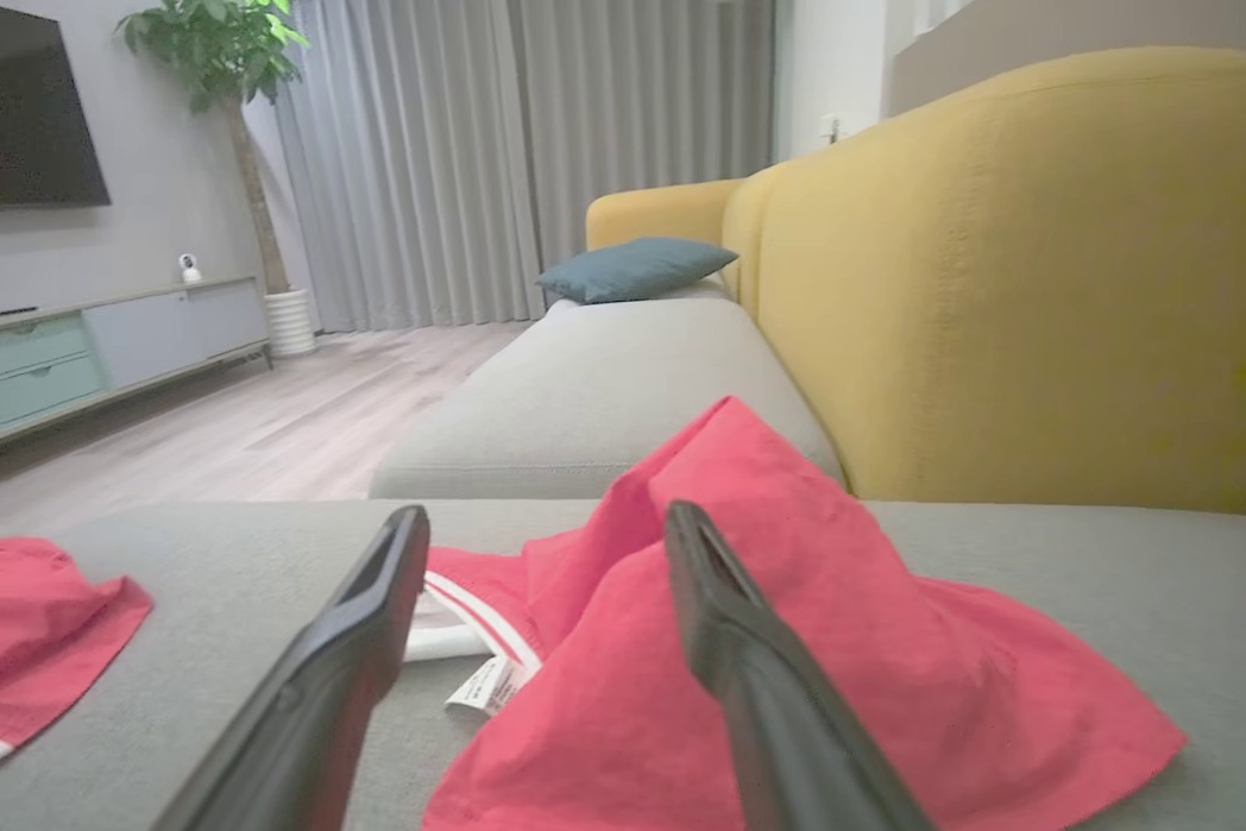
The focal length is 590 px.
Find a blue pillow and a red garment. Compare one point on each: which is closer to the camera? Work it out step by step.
Blue pillow: at (640, 269), depth ≈ 165.9 cm
Red garment: at (1020, 732), depth ≈ 21.3 cm
Compare the depths: 21.3 < 165.9
Answer: red garment
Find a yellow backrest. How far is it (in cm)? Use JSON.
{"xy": [1020, 271], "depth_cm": 43.6}
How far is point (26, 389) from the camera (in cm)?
195.9
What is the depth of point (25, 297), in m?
2.26
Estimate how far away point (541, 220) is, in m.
3.63
